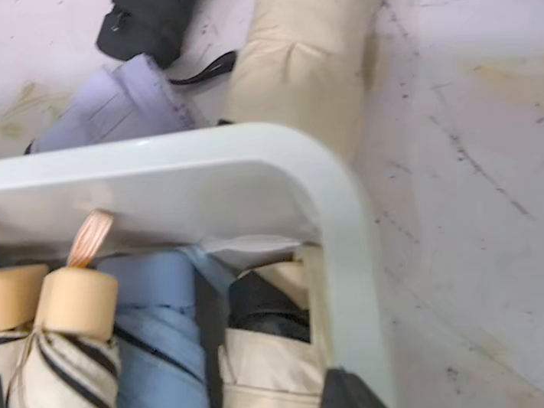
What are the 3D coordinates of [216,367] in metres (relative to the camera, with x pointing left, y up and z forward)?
(0.029, -0.070, 0.256)

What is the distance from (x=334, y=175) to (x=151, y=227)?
0.105 meters

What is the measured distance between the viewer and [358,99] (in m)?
0.273

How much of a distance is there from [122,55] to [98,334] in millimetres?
190

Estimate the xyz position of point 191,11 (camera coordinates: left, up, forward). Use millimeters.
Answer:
(54, 121, 330)

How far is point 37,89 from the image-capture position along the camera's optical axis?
1.207ft

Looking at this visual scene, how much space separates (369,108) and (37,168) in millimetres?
196

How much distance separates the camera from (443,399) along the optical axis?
0.891 ft

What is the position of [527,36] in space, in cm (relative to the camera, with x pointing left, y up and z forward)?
(-13.0, 8.5, 29.7)

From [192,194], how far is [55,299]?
6.8cm

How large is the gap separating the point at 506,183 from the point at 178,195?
17.4 cm

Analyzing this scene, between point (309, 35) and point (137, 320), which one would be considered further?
point (309, 35)

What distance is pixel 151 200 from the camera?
7.51 inches

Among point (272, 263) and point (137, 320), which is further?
point (272, 263)

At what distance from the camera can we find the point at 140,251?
10.08 inches

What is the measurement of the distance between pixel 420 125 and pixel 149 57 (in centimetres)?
16.3

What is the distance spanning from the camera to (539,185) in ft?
0.924

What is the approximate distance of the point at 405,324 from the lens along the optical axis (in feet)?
0.921

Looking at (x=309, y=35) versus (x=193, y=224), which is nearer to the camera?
(x=193, y=224)

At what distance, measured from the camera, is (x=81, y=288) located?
7.82 inches

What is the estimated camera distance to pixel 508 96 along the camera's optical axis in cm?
29.3
